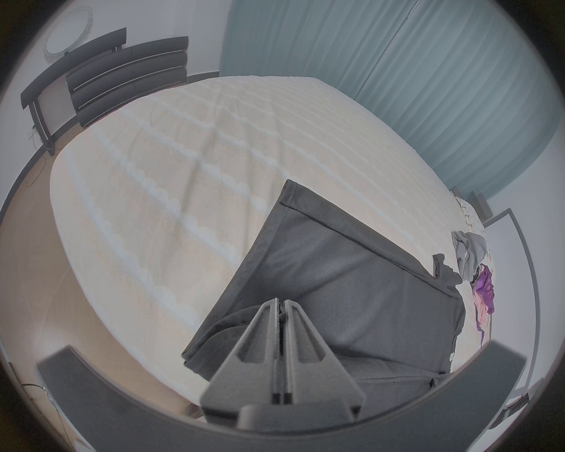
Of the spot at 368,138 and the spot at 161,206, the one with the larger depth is the spot at 368,138.
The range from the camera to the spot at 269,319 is 2.9 inches.
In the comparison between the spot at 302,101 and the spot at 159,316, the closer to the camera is the spot at 159,316.
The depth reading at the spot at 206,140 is 8.8 inches.
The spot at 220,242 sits 6.4 inches from the camera.
